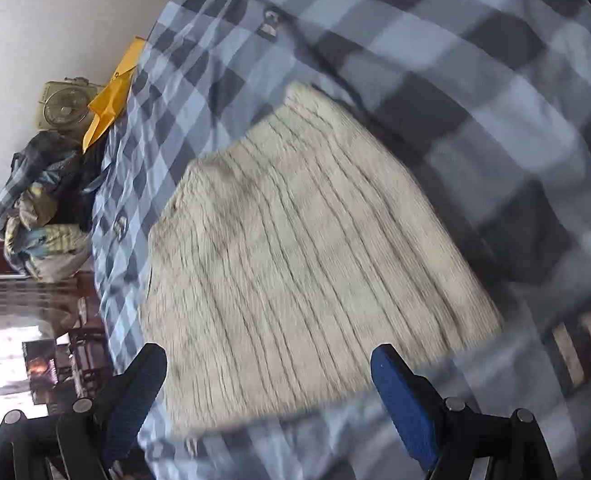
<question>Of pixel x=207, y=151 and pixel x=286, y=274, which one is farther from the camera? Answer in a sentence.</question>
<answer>Measured from the camera, the farther of pixel x=286, y=274 and pixel x=207, y=151 is pixel x=207, y=151.</answer>
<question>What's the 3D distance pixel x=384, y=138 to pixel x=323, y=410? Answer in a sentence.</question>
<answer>The estimated distance from pixel x=323, y=410 to pixel x=384, y=138 is 274 millimeters.</answer>
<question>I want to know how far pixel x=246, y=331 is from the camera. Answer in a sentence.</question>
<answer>Pixel x=246, y=331 appears at a camera distance of 318 millimeters.</answer>
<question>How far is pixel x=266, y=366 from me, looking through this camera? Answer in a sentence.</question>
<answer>From the viewpoint of this photo, pixel x=266, y=366 is 294 millimeters away.</answer>
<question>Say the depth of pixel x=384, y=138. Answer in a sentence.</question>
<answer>The estimated depth of pixel x=384, y=138 from the camera is 241 millimeters.</answer>
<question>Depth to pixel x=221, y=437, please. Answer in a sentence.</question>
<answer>The camera is separated from pixel x=221, y=437 by 342 millimeters.</answer>
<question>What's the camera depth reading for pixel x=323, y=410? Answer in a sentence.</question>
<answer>The picture puts pixel x=323, y=410 at a depth of 248 millimeters.</answer>
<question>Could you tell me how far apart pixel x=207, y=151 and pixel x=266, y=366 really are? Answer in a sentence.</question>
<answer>Measured in 3D, the distance from pixel x=207, y=151 to pixel x=266, y=366 is 319 millimeters.</answer>
